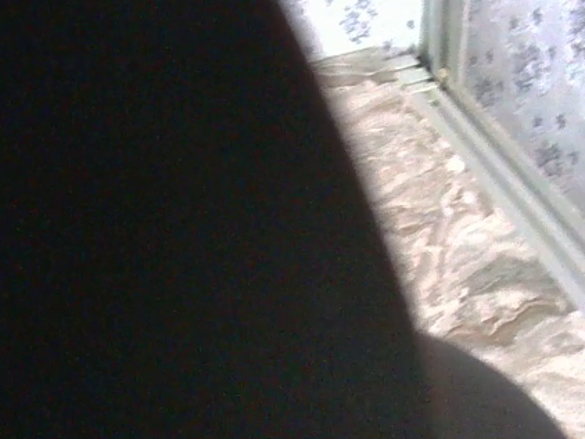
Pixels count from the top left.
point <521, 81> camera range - 46.4 cm
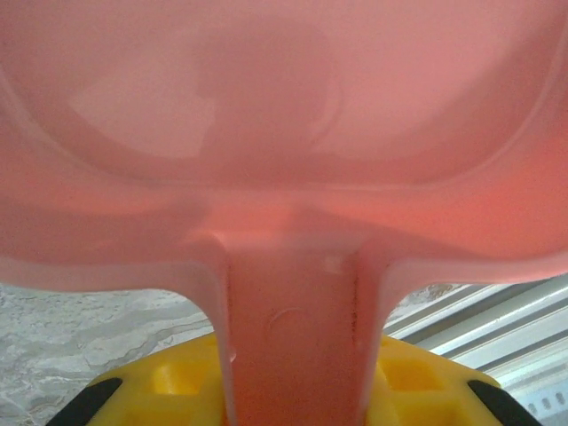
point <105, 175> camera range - 8.0 cm
